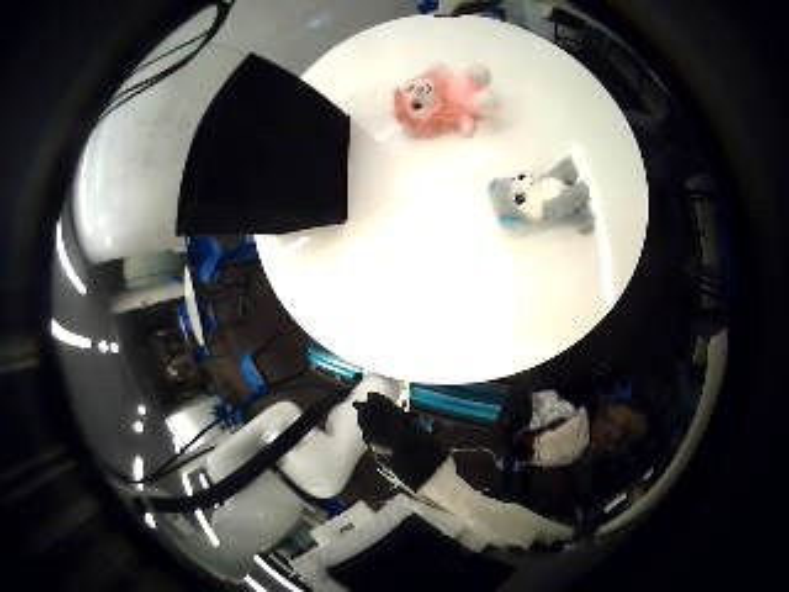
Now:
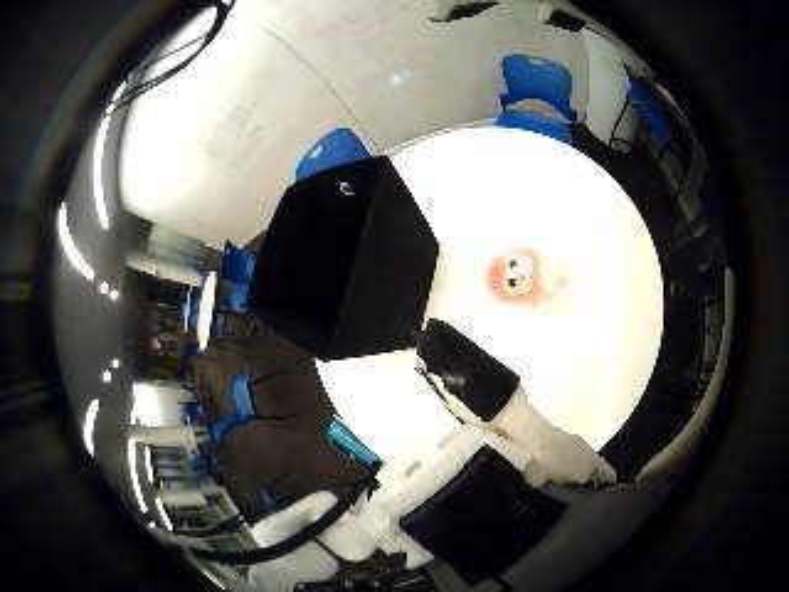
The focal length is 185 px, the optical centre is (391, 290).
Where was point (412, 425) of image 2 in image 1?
[366, 307]
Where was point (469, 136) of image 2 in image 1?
[372, 32]
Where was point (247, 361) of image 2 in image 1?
[247, 337]
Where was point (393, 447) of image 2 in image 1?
[357, 343]
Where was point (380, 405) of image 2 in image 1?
[331, 298]
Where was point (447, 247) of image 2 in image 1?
[357, 114]
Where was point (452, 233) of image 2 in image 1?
[360, 100]
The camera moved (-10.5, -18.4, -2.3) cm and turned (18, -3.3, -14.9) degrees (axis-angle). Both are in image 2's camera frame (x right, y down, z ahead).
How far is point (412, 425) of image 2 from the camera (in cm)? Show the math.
Match in image 1: (366, 307)
Lens distortion: too large to triangulate
Depth by eye ≈ 38.4 cm
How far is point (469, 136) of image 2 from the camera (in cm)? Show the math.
Match in image 1: (372, 32)
Lens distortion: too large to triangulate
Depth by eye ≈ 48.6 cm
